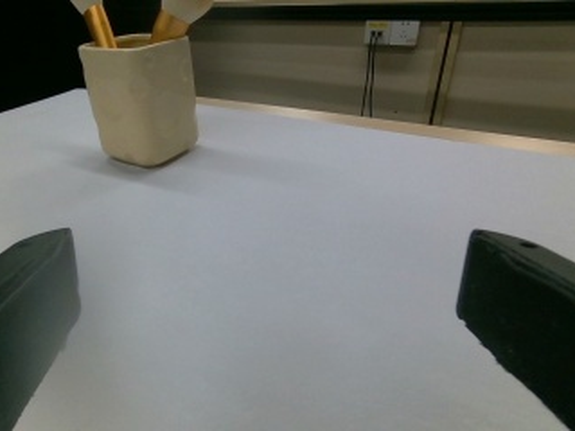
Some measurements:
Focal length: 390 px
In reality, the cup is 0.095 meters wide.
From where the picture was taken, the cup is about 0.333 meters away.
